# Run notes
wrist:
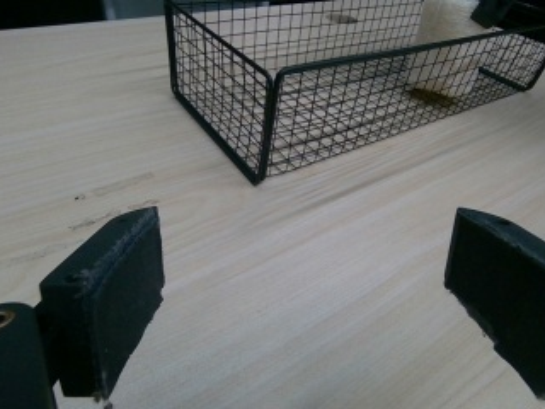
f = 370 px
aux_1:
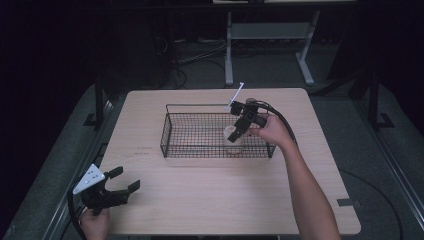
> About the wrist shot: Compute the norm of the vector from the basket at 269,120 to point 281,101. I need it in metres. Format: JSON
{"value_m": 0.13}
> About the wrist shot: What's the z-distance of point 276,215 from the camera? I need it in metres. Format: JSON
{"value_m": 0.24}
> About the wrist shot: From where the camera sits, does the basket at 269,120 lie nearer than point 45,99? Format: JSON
{"value": true}
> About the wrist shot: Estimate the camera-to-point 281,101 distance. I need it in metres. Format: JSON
{"value_m": 0.35}
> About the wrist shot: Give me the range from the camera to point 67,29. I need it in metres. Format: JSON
{"value_m": 0.43}
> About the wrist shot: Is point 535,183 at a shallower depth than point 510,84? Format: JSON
{"value": true}
